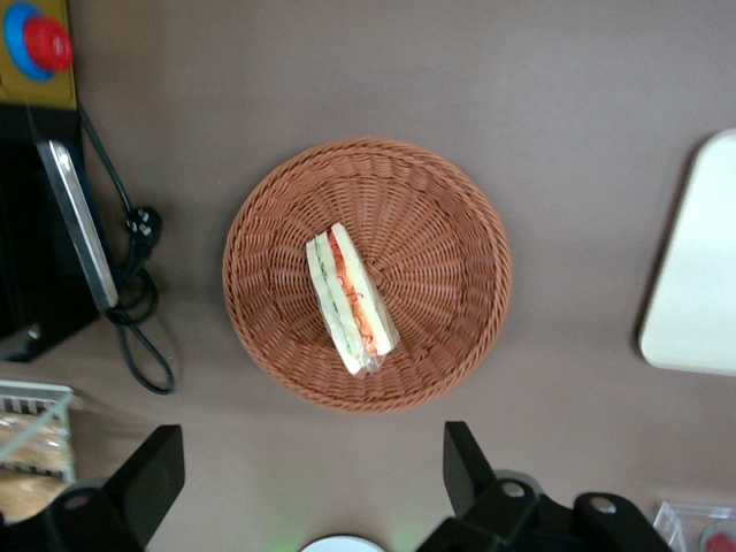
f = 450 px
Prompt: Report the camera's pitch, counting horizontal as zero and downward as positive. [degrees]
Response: 73

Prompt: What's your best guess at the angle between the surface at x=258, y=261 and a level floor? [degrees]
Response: 57

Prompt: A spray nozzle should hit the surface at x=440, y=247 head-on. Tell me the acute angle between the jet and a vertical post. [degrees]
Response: 11

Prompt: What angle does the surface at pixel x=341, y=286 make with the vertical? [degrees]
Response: 47

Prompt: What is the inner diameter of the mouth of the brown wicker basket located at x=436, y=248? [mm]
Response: 275

